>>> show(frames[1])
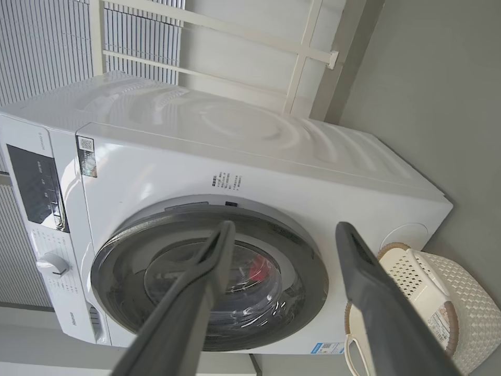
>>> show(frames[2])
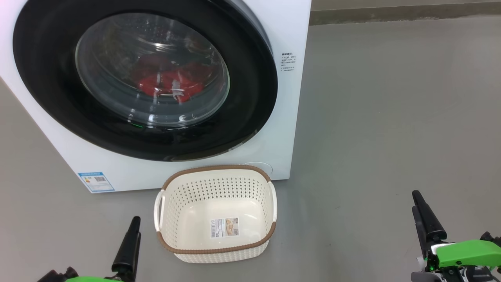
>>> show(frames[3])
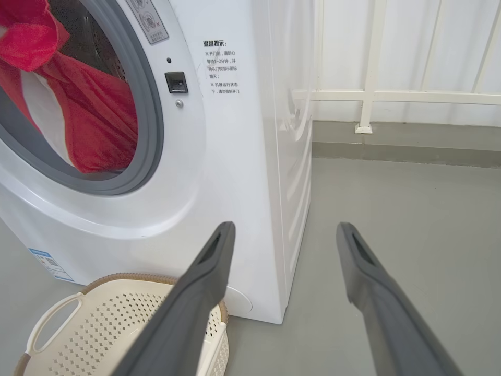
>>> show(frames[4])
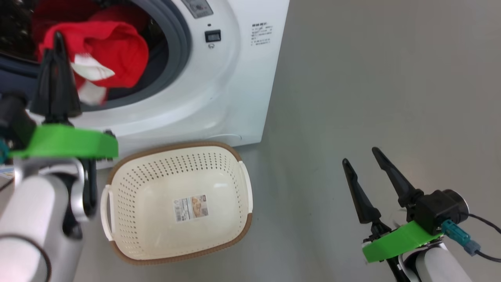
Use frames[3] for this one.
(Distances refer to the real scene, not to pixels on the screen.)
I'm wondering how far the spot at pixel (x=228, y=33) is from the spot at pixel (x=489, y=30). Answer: The distance separating the spot at pixel (x=489, y=30) and the spot at pixel (x=228, y=33) is roughly 1143 millimeters.
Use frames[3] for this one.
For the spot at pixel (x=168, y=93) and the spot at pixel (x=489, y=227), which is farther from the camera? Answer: Between the spot at pixel (x=168, y=93) and the spot at pixel (x=489, y=227), the greater distance from the camera belongs to the spot at pixel (x=489, y=227).
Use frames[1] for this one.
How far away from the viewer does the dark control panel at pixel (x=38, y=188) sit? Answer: Along the camera's viewing axis, the dark control panel at pixel (x=38, y=188) is 453 millimeters out.
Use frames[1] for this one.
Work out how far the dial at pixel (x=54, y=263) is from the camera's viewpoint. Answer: The camera is separated from the dial at pixel (x=54, y=263) by 519 millimeters.
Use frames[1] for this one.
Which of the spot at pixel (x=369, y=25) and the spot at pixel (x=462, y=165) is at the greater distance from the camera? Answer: Between the spot at pixel (x=462, y=165) and the spot at pixel (x=369, y=25), the one that lies farther from the camera is the spot at pixel (x=369, y=25).
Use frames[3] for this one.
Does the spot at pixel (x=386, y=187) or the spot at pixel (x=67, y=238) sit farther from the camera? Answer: Of the two, the spot at pixel (x=386, y=187) and the spot at pixel (x=67, y=238), the farther is the spot at pixel (x=386, y=187).
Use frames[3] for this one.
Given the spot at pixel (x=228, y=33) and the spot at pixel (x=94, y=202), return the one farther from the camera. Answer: Given the spot at pixel (x=228, y=33) and the spot at pixel (x=94, y=202), the farther one from the lens is the spot at pixel (x=94, y=202).
